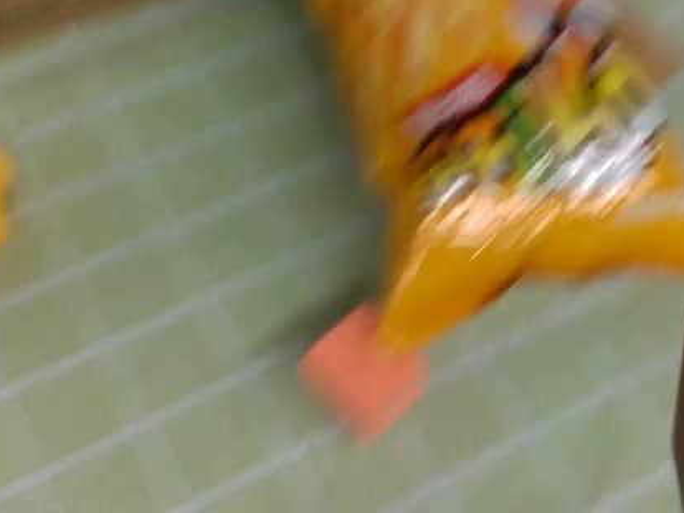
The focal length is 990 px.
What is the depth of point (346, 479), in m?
0.415
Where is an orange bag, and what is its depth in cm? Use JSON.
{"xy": [509, 98], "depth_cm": 41.6}
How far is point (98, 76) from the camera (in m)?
0.509
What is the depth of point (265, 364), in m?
0.438
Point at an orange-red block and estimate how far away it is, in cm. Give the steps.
Position in the image: (359, 371)
Edge pixels: (328, 331), (403, 411)
Size in the image = sqrt((403 - 328)**2 + (411 - 331)**2) = 110 px
Actual size ~ 4.5 cm
Distance = focal length * actual size / size in the image = 990 * 4.5 / 110 = 40.5 cm
